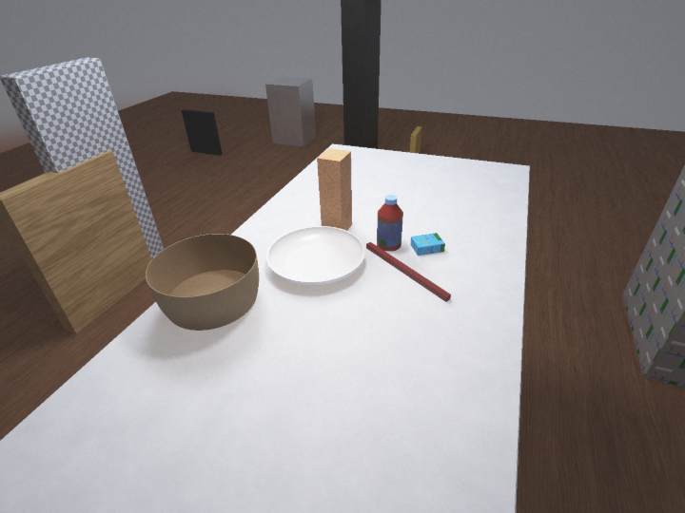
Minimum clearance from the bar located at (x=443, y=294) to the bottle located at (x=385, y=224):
1.1 cm
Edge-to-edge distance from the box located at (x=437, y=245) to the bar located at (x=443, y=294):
6.4 cm
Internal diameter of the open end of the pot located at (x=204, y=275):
22.3 cm
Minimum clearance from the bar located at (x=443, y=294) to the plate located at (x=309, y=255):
2.2 cm
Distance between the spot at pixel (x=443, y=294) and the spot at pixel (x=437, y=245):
18.1 cm
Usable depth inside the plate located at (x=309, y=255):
3.0 cm
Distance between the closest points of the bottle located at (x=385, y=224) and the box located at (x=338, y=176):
9.6 cm
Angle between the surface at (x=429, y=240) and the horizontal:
1 degree
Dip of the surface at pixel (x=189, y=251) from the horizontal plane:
87 degrees
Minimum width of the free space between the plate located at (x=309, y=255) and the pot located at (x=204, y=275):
3.4 cm
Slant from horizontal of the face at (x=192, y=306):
88 degrees
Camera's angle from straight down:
55 degrees
